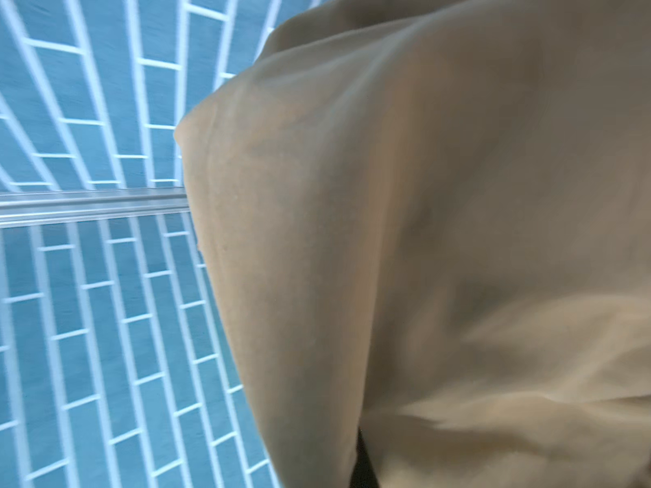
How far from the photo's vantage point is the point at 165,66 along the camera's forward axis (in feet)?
0.998

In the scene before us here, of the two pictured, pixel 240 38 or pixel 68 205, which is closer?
pixel 240 38

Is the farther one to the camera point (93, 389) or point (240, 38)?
point (93, 389)

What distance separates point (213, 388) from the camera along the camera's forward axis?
0.478 metres

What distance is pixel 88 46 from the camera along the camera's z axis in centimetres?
26.7

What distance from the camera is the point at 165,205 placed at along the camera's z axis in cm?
49.4

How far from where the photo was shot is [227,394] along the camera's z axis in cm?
48.3

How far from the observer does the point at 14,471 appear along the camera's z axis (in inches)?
13.62

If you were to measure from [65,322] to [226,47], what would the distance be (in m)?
0.442

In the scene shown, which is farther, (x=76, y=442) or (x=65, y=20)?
(x=76, y=442)

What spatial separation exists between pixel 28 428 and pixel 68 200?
0.299 meters

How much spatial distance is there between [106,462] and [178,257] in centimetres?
30.9

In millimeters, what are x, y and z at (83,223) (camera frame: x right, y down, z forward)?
(-414, -32, 484)

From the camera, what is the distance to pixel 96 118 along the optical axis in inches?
13.22

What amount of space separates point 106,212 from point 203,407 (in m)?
0.342

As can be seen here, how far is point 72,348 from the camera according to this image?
41.8cm

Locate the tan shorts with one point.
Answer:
(459, 212)

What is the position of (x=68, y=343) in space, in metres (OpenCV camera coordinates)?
(-0.389, 0.141, 0.418)
